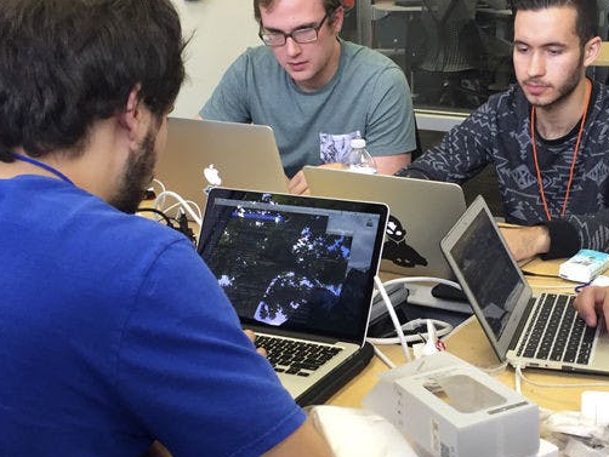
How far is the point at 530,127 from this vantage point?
226 centimetres

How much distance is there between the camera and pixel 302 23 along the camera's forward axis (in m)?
2.47

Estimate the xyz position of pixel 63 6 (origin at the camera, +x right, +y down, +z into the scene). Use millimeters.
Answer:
(-252, -234, 1031)

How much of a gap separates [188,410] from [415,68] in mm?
4262

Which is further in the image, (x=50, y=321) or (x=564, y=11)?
(x=564, y=11)

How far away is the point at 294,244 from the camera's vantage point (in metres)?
1.46

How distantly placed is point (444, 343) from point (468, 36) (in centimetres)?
368

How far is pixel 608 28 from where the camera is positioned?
14.5 ft

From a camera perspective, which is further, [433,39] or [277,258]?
[433,39]

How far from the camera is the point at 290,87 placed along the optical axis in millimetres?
2660

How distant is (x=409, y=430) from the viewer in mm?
1089

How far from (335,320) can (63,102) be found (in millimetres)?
571

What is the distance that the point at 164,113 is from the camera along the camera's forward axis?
110cm

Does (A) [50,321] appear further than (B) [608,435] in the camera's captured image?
No

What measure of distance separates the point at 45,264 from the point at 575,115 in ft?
5.30

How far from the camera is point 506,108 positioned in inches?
91.8

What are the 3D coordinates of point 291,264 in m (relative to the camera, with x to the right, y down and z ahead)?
(-0.02, 0.06, 1.46)

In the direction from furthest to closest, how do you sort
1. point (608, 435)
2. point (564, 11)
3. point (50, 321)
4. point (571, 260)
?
point (564, 11)
point (571, 260)
point (608, 435)
point (50, 321)

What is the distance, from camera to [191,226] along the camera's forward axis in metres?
1.98

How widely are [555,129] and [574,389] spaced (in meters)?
1.09

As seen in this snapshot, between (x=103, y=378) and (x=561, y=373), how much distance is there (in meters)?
0.71

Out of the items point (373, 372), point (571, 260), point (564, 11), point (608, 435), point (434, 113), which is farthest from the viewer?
point (434, 113)

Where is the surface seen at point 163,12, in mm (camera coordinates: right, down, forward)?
(-158, -244, 1092)
